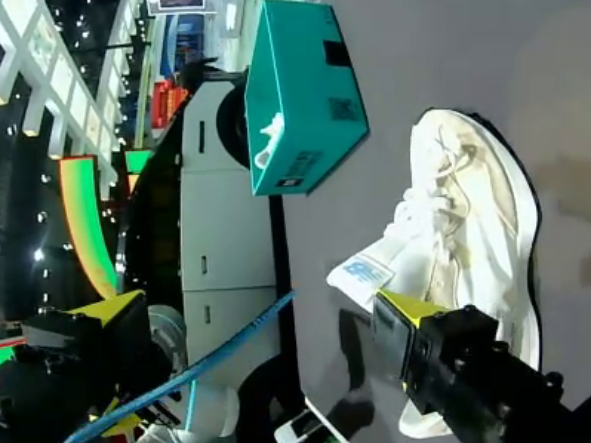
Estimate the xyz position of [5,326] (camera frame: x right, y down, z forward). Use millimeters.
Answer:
(-5102, 2174, 3628)

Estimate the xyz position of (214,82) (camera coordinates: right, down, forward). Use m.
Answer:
(-0.809, -1.406, 2.881)

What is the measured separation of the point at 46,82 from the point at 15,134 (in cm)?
147.3

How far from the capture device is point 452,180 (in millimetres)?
233

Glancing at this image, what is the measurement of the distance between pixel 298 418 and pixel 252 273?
4.177 feet

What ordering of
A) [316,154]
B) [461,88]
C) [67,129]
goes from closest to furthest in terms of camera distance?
[461,88]
[316,154]
[67,129]

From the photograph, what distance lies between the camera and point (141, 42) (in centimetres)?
611.0

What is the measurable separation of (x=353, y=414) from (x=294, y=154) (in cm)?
54.6

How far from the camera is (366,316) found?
529mm

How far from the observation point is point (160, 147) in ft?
8.560

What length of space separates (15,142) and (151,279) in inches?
189.06

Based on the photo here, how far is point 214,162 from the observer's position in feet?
8.872

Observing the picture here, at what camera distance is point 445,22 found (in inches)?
10.45

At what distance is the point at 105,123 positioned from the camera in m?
6.021

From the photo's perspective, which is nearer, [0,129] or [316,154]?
[316,154]

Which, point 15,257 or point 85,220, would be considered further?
point 85,220

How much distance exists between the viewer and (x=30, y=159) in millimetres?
4563

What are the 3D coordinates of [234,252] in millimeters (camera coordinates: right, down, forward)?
(-510, 269, 2630)

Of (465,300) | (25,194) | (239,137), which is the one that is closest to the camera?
(465,300)

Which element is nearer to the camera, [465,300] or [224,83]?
[465,300]

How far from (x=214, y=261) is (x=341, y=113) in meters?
2.283

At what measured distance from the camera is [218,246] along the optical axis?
8.517ft

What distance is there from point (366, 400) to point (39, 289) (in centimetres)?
685.5
